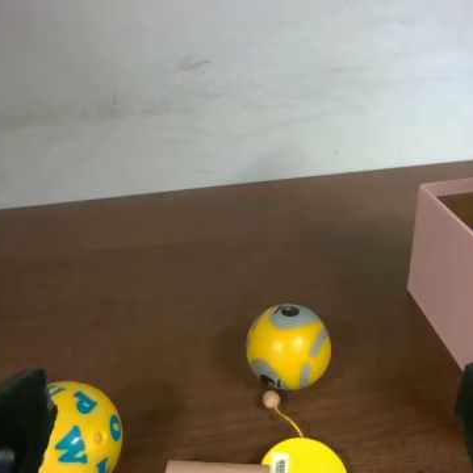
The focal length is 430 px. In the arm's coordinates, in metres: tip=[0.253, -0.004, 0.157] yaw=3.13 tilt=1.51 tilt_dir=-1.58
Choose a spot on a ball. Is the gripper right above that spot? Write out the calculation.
Ball: at (288, 340)
Going straight down, the gripper lands: below the image
Offset right in the image: about 0.009 m
Offset up in the image: about 0.136 m
Image right, in the arm's axes = (cos(yaw), sin(yaw)) = (cos(3.13), sin(3.13)) = (-1.000, 0.012)
Image up, in the arm's axes = (-sin(yaw), cos(yaw)) = (-0.012, -1.000)
Move = offset right * image right + offset up * image up = 0.009 * (-1.000, 0.012) + 0.136 * (-0.012, -1.000) = (-0.011, -0.136) m
Goal = tip + move = (0.253, -0.004) + (-0.011, -0.136) = (0.242, -0.140) m
Distance to move = sqrt((-0.011)^2 + (-0.136)^2) = 0.136 m
Lined up (within 0.02 m)? 0.136 >= 0.02, so no
